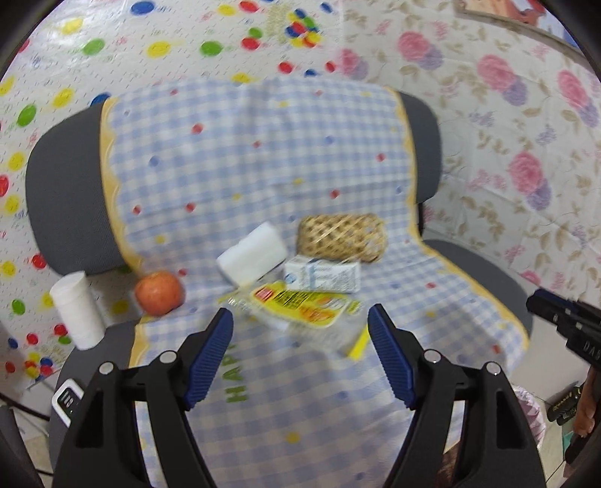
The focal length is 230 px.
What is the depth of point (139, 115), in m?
0.234
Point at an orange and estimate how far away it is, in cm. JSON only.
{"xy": [160, 293], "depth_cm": 29.7}
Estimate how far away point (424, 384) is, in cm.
5.9
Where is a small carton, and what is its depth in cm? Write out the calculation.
Pixel: (323, 278)
Opposite edges: (283, 272), (360, 276)
Size in the image = √((360 - 283)² + (276 - 272)²) = 77 px
Real size ≈ 11.0 cm
Depth = focal length · real size / size in the image = 230 · 11.0 / 77 = 32.9 cm
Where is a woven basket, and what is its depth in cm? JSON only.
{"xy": [340, 237], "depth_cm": 36.3}
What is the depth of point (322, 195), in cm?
39.7
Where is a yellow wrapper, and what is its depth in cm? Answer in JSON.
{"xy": [301, 306], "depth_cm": 29.9}
